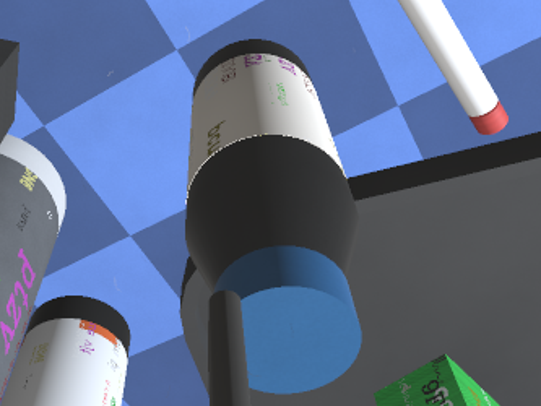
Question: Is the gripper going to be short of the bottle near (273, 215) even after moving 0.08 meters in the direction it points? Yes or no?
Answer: no

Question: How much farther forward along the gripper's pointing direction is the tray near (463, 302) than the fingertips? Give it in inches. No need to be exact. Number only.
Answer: 5

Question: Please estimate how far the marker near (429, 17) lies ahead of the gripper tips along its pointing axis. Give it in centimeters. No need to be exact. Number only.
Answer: 13

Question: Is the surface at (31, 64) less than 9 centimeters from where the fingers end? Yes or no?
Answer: no

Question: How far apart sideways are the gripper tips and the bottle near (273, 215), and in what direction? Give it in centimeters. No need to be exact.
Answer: right by 5

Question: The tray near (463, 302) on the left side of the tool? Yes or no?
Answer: no

